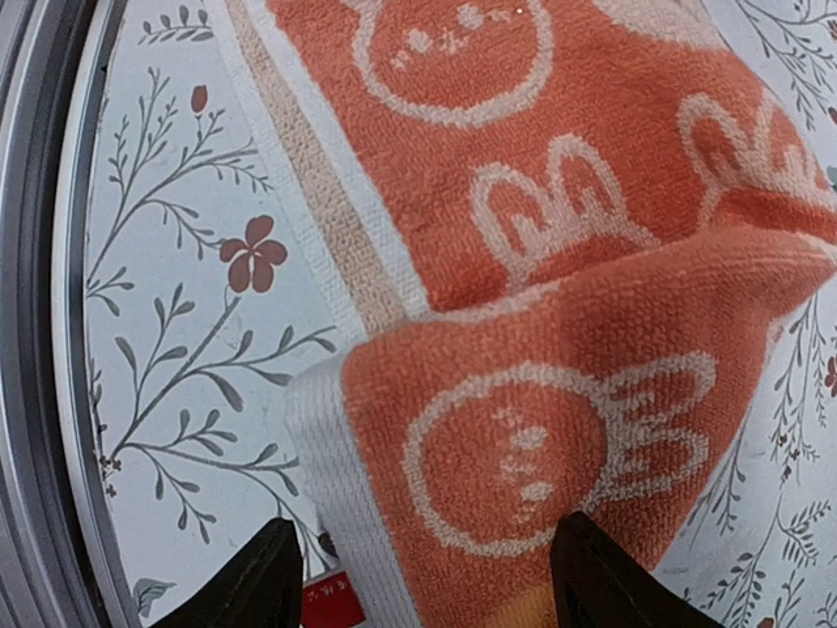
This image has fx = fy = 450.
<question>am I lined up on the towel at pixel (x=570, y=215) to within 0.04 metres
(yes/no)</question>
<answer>No</answer>
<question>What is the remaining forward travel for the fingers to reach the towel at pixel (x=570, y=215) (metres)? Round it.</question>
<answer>Around 0.04 metres</answer>
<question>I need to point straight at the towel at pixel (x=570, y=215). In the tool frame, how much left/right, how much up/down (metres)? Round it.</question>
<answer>Right 0.03 metres and up 0.07 metres</answer>
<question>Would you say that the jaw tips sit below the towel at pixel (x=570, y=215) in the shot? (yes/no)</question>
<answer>Yes</answer>
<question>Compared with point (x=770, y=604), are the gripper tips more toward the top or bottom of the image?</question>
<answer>Top</answer>
